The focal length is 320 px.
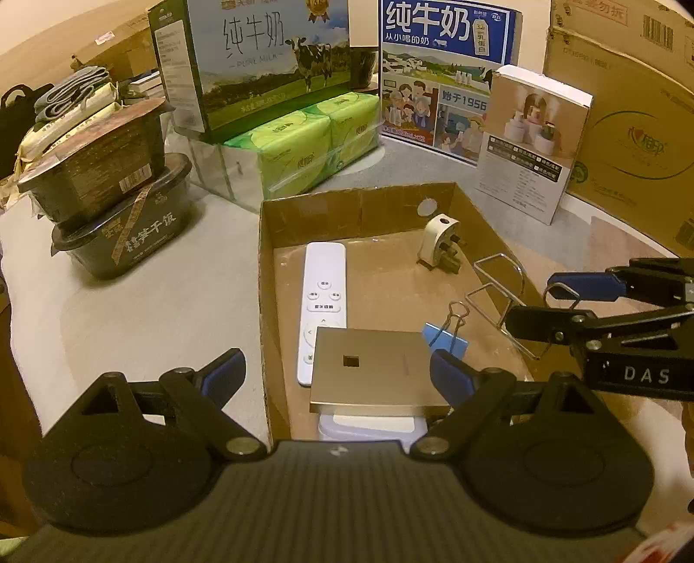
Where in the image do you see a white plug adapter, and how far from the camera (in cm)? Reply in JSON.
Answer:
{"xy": [438, 241], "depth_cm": 29.6}

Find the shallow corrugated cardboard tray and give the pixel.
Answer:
(267, 277)

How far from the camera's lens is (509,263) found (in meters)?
0.260

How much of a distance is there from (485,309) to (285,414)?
20.5 cm

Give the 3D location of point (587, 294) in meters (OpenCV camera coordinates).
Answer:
(0.161, 0.013, 0.166)

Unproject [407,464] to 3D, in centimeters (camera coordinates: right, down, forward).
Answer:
(1.3, 3.7, 5.4)

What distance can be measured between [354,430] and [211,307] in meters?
0.199

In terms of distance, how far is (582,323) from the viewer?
4.54 inches

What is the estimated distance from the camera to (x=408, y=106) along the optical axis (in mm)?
500

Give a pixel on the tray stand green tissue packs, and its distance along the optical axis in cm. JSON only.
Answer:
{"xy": [304, 143], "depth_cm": 37.8}

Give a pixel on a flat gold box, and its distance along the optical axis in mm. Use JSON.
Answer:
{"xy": [375, 368], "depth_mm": 211}

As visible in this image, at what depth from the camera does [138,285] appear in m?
0.328

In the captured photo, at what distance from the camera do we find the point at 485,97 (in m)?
0.404

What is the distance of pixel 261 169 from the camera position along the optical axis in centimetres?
35.0

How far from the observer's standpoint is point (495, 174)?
404mm

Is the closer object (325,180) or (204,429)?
(204,429)

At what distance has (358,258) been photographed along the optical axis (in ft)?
1.115

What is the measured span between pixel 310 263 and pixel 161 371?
175 mm

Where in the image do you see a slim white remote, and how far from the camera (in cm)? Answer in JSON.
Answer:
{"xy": [323, 303], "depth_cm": 27.9}

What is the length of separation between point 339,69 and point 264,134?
197mm

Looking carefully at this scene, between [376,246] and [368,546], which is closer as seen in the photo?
[368,546]

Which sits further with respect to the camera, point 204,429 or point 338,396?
point 338,396
